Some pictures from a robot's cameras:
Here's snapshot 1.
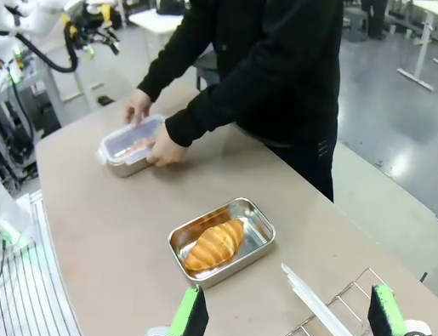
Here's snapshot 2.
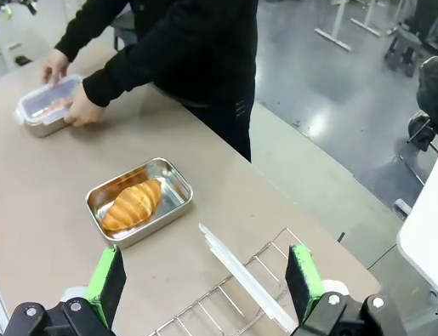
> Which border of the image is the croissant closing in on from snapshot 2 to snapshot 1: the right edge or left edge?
right edge
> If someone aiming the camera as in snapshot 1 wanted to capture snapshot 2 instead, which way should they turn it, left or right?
right
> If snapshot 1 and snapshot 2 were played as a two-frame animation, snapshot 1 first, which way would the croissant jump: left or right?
left
